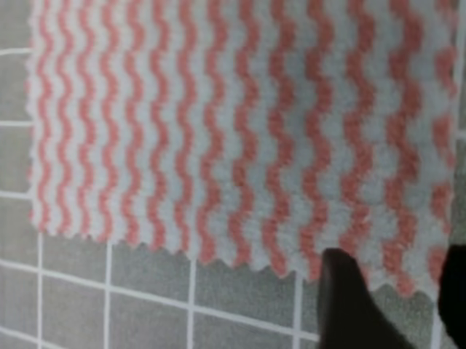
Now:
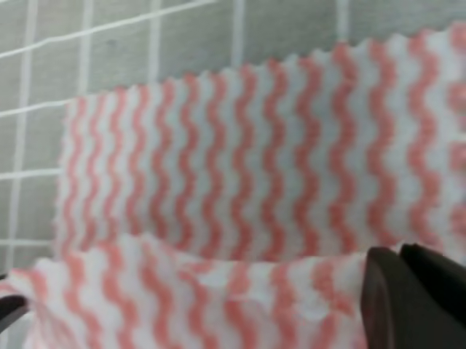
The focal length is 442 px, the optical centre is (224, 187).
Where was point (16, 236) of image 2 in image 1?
out of view
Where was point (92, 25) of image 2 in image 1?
out of view
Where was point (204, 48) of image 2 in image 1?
out of view
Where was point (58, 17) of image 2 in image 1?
out of view
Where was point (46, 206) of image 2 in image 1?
out of view
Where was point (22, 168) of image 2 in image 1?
out of view
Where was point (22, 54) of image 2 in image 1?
out of view
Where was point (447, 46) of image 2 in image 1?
out of view
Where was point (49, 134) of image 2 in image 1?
out of view
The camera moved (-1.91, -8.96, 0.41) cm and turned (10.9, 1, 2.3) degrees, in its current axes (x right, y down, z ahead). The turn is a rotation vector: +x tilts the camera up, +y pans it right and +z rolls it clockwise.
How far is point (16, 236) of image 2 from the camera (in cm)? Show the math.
In image 1: out of view, so can't triangulate
Depth ≈ 26.0 cm
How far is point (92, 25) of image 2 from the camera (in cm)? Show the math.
In image 1: out of view, so can't triangulate
Depth ≈ 25.1 cm
